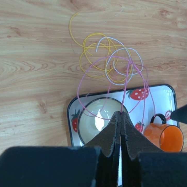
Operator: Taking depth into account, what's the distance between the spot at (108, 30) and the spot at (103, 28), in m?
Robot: 0.016 m.
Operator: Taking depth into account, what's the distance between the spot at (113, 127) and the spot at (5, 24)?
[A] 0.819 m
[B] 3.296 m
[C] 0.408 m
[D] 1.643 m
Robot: [C] 0.408 m
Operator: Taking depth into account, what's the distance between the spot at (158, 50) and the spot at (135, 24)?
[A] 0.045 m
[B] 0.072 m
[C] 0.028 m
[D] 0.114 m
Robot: [D] 0.114 m
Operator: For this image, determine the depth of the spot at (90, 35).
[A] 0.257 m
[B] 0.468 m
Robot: [B] 0.468 m
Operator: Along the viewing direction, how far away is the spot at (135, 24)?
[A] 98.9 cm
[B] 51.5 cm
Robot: [B] 51.5 cm
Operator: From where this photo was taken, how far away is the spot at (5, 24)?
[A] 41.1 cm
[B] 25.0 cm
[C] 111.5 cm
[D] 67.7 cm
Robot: [A] 41.1 cm
